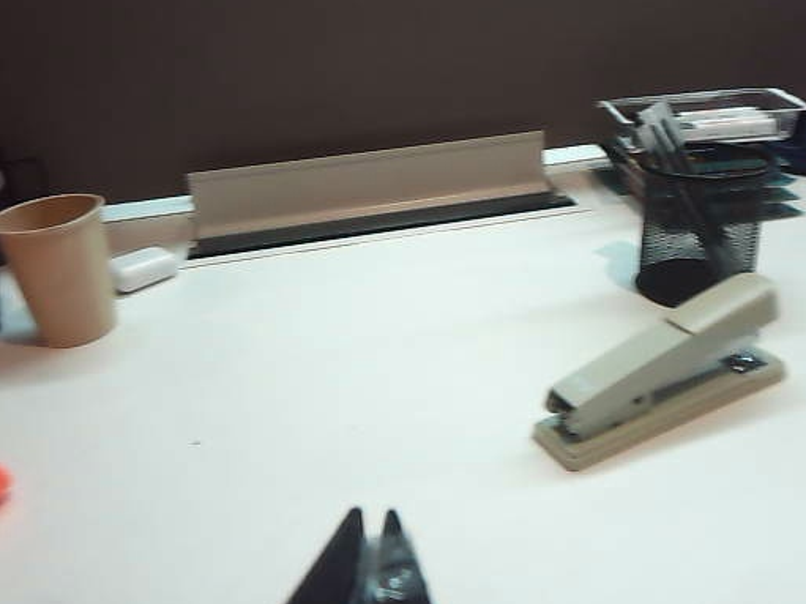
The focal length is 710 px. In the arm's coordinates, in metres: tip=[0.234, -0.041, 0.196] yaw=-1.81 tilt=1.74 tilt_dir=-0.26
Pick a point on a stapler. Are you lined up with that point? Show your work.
Stapler: pixel (666, 369)
Going straight down, the gripper lands: below the picture
Gap right in the picture ≈ 0.113 m
Gap up in the picture ≈ 0.262 m
Picture right, in the arm's axes = (cos(yaw), sin(yaw)) = (cos(-1.81), sin(-1.81)) = (-0.237, -0.972)
Picture up, in the arm's axes = (-sin(yaw), cos(yaw)) = (0.972, -0.237)
Move = gap right * picture right + gap up * picture up = 0.113 * (-0.237, -0.972) + 0.262 * (0.972, -0.237) = (0.228, -0.172) m
Target = tip + move = (0.234, -0.041) + (0.228, -0.172) = (0.462, -0.213) m
Distance to move = sqrt(0.228^2 + (-0.172)^2) = 0.286 m
Lined up (within 0.02 m)? 0.286 >= 0.02, so no
